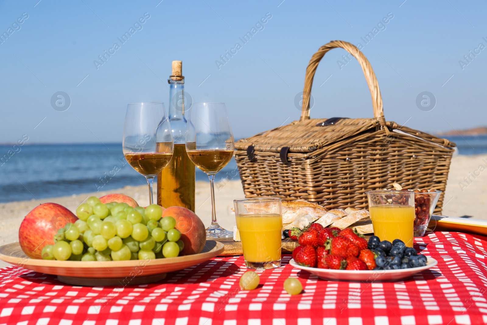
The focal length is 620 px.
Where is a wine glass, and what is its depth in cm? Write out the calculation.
Position in the image: (210, 149)
Edge pixels: (206, 103), (217, 237)
Size in the image = √((217 − 206)² + (237 − 103)²) = 134 px
Real size ≈ 22.7 cm
Distance = focal length × real size / size in the image = 620 × 22.7 / 134 = 105.0 cm
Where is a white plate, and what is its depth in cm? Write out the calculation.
Position in the image: (366, 273)
Edge pixels: (291, 264), (437, 263)
Size in the image = √((437 − 291)² + (264 − 263)²) = 146 px
Real size ≈ 19.2 cm
Distance = focal length × real size / size in the image = 620 × 19.2 / 146 = 81.5 cm
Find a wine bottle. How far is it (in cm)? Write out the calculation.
Position in the image: (180, 160)
Edge pixels: (177, 61), (177, 204)
Size in the image = 204 − 61 = 143 px
Real size ≈ 25.5 cm
Distance = focal length × real size / size in the image = 620 × 25.5 / 143 = 110.6 cm
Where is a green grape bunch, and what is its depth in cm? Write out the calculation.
Position in the image: (115, 234)
Edge pixels: (42, 249), (179, 230)
Size in the image = √((179 − 42)² + (249 − 230)²) = 138 px
Real size ≈ 18.4 cm
Distance = focal length × real size / size in the image = 620 × 18.4 / 138 = 82.7 cm
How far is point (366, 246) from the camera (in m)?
0.849
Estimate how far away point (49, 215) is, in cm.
86.6
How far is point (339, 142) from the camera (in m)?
1.414
